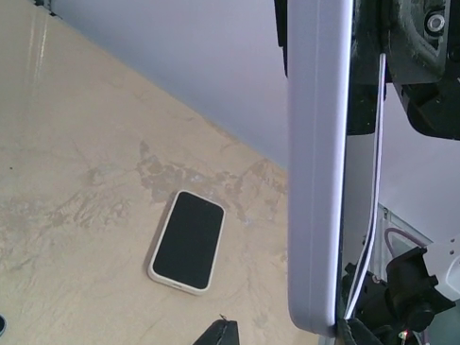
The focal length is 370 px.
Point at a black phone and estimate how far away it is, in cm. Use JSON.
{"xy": [181, 264], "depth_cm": 44.8}
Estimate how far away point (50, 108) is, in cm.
50.5
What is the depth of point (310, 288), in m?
0.098
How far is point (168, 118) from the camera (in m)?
0.626
